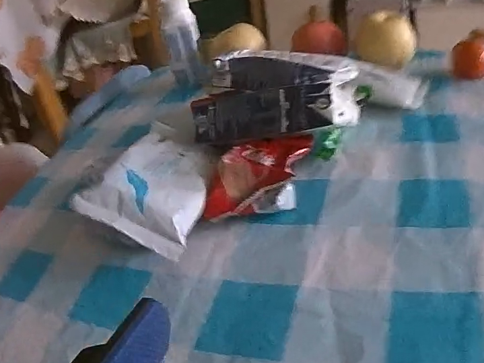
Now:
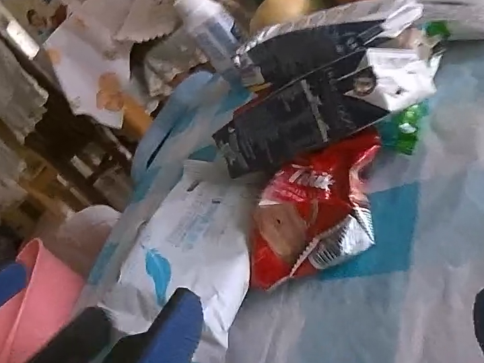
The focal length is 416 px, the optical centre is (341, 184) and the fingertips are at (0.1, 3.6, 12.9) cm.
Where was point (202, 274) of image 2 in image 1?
[173, 193]
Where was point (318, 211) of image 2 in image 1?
[267, 172]
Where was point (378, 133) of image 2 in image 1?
[313, 140]
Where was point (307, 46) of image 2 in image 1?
[273, 71]
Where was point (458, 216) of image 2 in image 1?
[354, 201]
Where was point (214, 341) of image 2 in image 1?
[175, 238]
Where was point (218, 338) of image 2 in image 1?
[179, 237]
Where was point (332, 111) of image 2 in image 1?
[295, 114]
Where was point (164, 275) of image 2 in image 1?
[142, 188]
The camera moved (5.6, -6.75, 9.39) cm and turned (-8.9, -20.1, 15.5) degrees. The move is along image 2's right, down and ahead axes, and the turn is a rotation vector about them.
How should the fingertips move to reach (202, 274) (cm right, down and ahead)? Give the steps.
Same point in image 1: (173, 193)
Lens distortion: noticeable, but triangulation still works here
With the camera's turn undone = (173, 193) rotated by (8.9, 20.1, -15.5) degrees = (325, 153)
Shift in x = 325 - 202 = 123 px
Pixels from centre = 325 - 341 = -16 px
Depth = (focal length · move right - pixels from centre · move ahead) / shift = (416 · 5.6 - (-16) · 9.39) / 123 = (2329.6 - (-150.24)) / 123 = 2479.84 / 123 = 20.2 cm
Right of the camera ≈ -7.1 cm
Down from the camera ≈ 4.6 cm
From the fingertips = (right, down, depth) - fingertips = (-7.1, 4.6, 20.2) - (0.1, 3.6, 12.9) = (-7.2, 1.0, 7.3) cm
Between the fingers? no
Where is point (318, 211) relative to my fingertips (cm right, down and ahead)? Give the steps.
Same point in image 1: (267, 172)
Lens distortion: small
With the camera's turn undone = (267, 172) rotated by (8.9, 20.1, -15.5) degrees = (403, 107)
Shift in y = 107 - 211 = -104 px
Pixels from centre = 107 - 184 = -77 px
Depth = (focal length · move down - pixels from centre · move ahead) / shift = (416 · (-6.75) - (-77) · 9.39) / (-104) = (-2808 - (-723.03)) / (-104) = -2084.97 / (-104) = 20.0 cm
Right of the camera = (x - centre x) · depth / focal length = (318 - 341) · 20.0 / 416 = -1.1 cm
Down from the camera = (y - centre y) · depth / focal length = (211 - 184) · 20.0 / 416 = 1.3 cm
From the fingertips = (right, down, depth) - fingertips = (-1.1, 1.3, 20.0) - (0.1, 3.6, 12.9) = (-1.2, -2.3, 7.1) cm
Between the fingers? no
